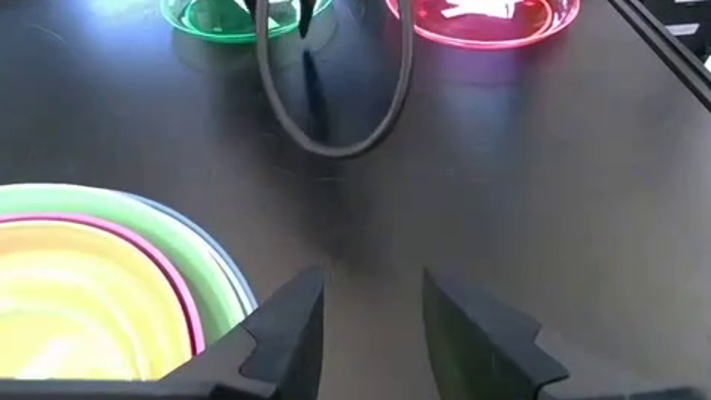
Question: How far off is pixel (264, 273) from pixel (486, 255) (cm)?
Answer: Close to 11.5 centimeters.

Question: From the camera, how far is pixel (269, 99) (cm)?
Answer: It's about 34.3 centimeters away.

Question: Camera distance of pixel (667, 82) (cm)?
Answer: About 34.8 centimeters from the camera.

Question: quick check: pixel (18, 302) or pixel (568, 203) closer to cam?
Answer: It's pixel (18, 302).

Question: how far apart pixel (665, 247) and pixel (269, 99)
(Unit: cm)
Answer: Looks like 25.6 centimeters.

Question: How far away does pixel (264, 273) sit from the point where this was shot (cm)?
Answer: 24.6 centimeters from the camera.

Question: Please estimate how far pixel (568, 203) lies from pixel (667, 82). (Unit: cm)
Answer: Looks like 14.8 centimeters.

